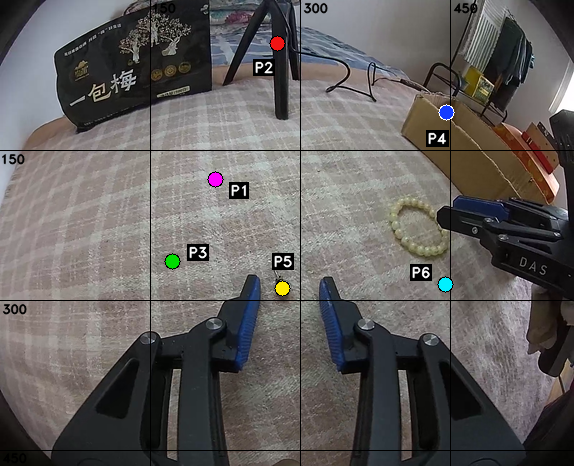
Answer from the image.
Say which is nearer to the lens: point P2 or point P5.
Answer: Looks like point P5.
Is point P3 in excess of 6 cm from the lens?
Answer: Yes
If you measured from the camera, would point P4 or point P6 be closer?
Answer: Point P6 is nearer the lens.
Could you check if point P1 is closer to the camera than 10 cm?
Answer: No
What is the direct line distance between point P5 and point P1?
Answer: About 9.9 cm, straight-line.
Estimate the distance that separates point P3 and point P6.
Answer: It's about 19.9 cm.
